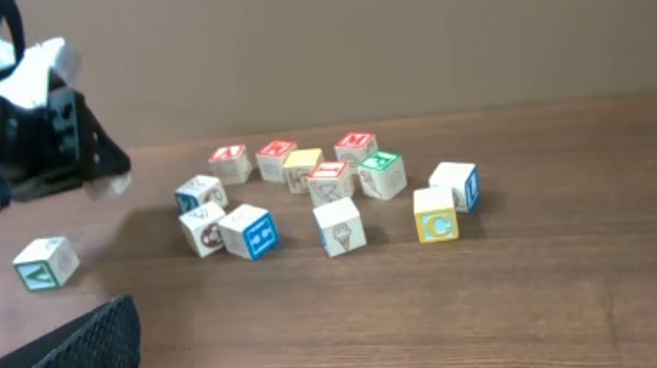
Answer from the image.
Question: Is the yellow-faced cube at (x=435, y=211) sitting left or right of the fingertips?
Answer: Right.

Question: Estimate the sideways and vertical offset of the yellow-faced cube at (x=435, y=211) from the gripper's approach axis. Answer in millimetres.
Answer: Right: 16 mm, then down: 162 mm.

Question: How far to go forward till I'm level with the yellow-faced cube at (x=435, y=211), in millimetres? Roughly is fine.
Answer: 283 mm.

